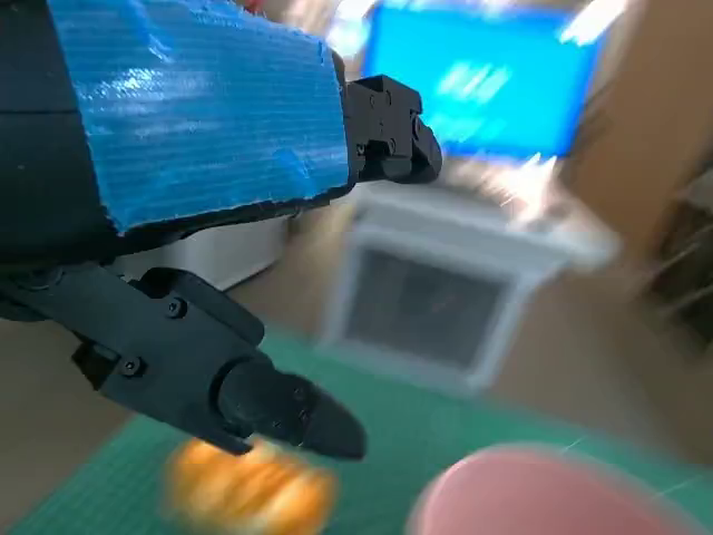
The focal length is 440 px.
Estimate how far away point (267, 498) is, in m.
0.283
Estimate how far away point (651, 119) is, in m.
2.867
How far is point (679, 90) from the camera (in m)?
2.745
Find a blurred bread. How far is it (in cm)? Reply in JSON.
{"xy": [252, 486], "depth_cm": 28.8}
